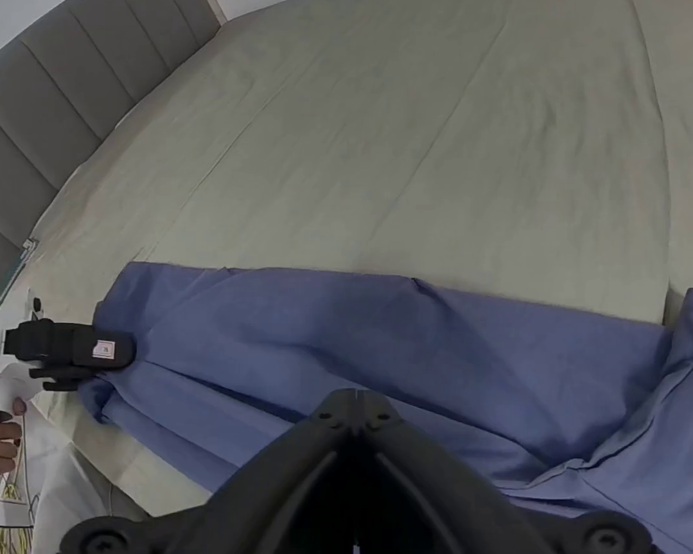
depth check: the spot at pixel <453, 375> vs the spot at pixel <286, 239>, which is farther
Answer: the spot at pixel <286, 239>
Is the spot at pixel <404, 409> further back in the scene than the spot at pixel <61, 288>?
Answer: no
The spot at pixel <505, 275> and the spot at pixel <96, 473>: which of them is farther from the lens?
Answer: the spot at pixel <96, 473>
